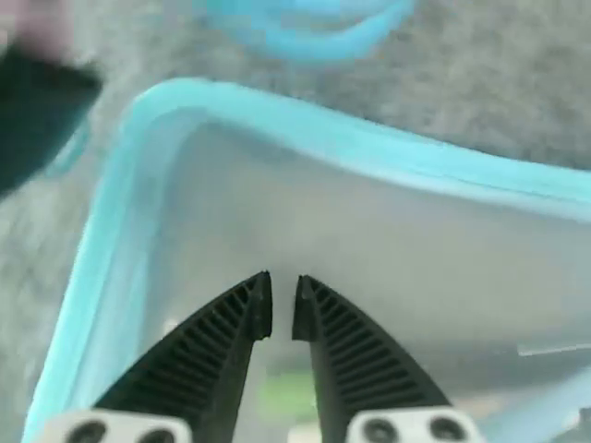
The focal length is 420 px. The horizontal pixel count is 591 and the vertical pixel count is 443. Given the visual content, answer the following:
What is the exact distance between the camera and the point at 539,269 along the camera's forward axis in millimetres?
136

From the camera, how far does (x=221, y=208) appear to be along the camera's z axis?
0.14 metres

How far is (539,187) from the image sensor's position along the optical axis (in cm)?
13.7

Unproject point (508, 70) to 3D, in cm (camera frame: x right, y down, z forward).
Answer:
(6.9, -5.1, 14.1)

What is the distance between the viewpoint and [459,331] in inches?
5.30

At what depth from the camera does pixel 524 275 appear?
0.14 metres

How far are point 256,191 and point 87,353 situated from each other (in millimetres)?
78

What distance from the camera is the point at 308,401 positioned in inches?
5.50

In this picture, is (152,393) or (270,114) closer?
(152,393)

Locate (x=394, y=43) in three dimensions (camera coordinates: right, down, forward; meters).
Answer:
(0.031, -0.062, 0.145)

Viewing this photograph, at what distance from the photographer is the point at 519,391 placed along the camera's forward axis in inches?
5.33

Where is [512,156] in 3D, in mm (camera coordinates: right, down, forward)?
(69, -22, 138)

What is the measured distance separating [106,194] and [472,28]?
0.447 feet

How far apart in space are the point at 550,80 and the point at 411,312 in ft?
0.30

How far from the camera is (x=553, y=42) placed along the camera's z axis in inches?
5.53

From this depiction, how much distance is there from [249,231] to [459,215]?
0.223ft

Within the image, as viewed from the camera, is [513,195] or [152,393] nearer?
[152,393]

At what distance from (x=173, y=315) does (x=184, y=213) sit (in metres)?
0.04

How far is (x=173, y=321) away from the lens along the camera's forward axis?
141 millimetres

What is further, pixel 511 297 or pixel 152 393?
pixel 511 297

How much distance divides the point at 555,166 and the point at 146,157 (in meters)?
0.14
